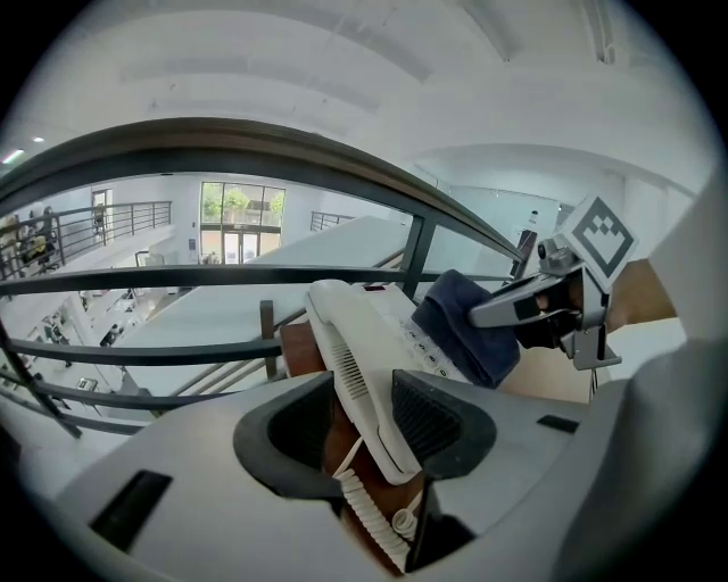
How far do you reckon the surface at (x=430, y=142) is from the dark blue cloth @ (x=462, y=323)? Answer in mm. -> My estimate is 4122 millimetres.
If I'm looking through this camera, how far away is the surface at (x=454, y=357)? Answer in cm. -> About 18.5 centimetres from the camera.
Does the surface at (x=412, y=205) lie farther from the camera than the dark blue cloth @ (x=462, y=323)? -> yes
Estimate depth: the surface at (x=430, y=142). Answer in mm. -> It's 2696 millimetres away.
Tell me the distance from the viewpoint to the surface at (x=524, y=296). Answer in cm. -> The surface at (x=524, y=296) sits about 13.3 centimetres away.
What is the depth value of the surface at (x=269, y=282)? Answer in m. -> Looks like 0.282 metres.
